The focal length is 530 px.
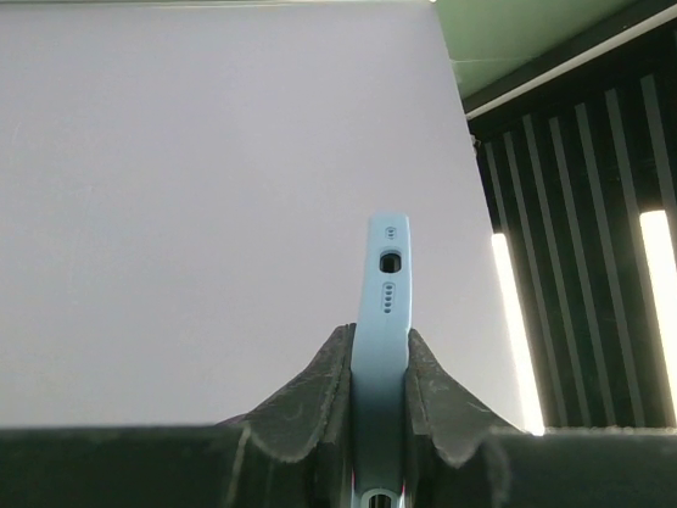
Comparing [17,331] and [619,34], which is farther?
[619,34]

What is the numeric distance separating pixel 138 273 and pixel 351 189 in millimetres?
334

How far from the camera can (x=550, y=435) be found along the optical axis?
0.033m

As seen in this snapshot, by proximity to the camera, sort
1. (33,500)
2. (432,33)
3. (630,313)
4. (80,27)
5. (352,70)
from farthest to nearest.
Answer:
(630,313), (432,33), (352,70), (80,27), (33,500)

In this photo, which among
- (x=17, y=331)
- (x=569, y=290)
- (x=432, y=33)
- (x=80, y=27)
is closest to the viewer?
(x=17, y=331)

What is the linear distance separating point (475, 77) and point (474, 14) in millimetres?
522

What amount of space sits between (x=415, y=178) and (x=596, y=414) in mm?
2032

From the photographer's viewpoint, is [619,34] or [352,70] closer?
[352,70]

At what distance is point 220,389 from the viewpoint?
0.753m

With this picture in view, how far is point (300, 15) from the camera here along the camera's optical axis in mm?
832

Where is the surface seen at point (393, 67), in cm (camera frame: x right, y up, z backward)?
(9.5, 31.2, -88.1)

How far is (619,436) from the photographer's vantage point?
3.2cm

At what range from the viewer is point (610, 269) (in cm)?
206.7

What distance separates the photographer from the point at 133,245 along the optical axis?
72.9 cm

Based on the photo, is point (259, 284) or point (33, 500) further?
point (259, 284)

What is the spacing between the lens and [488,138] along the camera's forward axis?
102.57 inches

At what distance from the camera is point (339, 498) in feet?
0.266

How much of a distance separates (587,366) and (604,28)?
4.760 ft

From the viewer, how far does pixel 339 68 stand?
848 mm

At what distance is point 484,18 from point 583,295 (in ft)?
4.279

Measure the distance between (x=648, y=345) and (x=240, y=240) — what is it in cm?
194.6

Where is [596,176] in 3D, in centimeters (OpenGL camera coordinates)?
(105.4, 32.0, -205.8)

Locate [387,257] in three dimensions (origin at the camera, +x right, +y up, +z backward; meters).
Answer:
(0.014, -0.001, -0.144)
